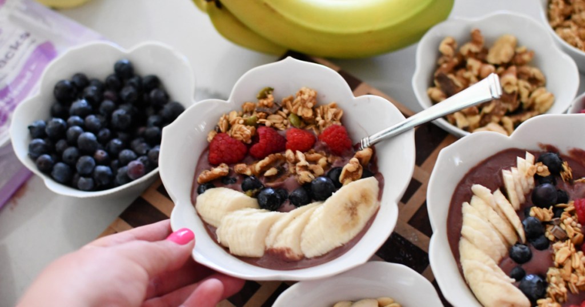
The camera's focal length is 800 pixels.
In real life, the banana slice at (340, 217) is about 57 millimetres long.
The width across the bowl of granola at (286, 173) works out to 145 millimetres.
The estimated width of the banana slice at (340, 217) is 25 millimetres.
